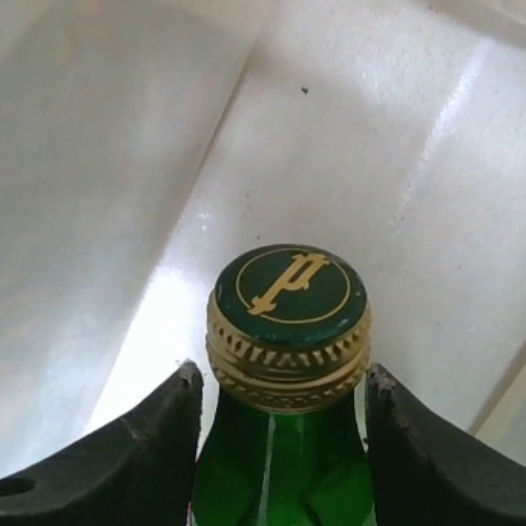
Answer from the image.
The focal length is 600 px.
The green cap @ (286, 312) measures 3.0 cm across.
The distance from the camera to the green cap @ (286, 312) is 11.1 cm.
